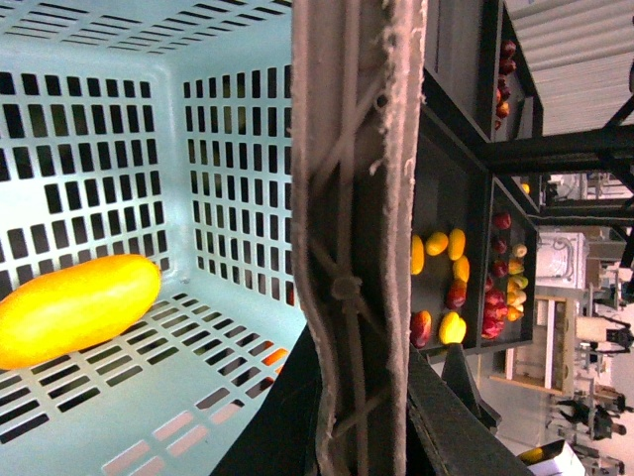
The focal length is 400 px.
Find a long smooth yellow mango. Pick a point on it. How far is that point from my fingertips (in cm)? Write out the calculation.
Where the fingertips would meet: at (351, 326), depth ≈ 10.2 cm
Long smooth yellow mango: at (74, 308), depth ≈ 26.0 cm
Forward = object depth - fingertip depth = 26.0 - 10.2 = 15.8 cm
Right of the fingertips ≈ -16.9 cm
Down from the fingertips ≈ 2.2 cm
Straight-line distance = sqrt(forward^2 + right^2 + down^2) = sqrt(15.8^2 + (-16.9)^2 + 2.2^2) = 23.2 cm
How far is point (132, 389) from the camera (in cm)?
26.1
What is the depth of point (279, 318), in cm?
31.9
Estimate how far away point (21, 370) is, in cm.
26.4
